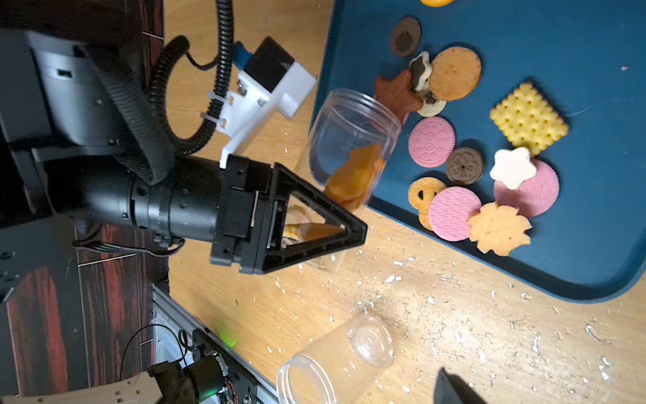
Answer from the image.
The actual distance between the surface at (385, 331) and the tray at (630, 62) is close to 28.6cm.
Taking depth into account, the surface at (344, 293) and the surface at (438, 103) are 22.1cm apart.
The distance between the lens and the surface at (461, 357) is 29.5cm.
The range from the camera to the surface at (643, 236) is 21.2cm.
Between the surface at (139, 167) and the surface at (461, 357), the distance is 30.9cm.
The Euclidean distance from the surface at (83, 360) to the surface at (643, 236) measures 93.1cm.
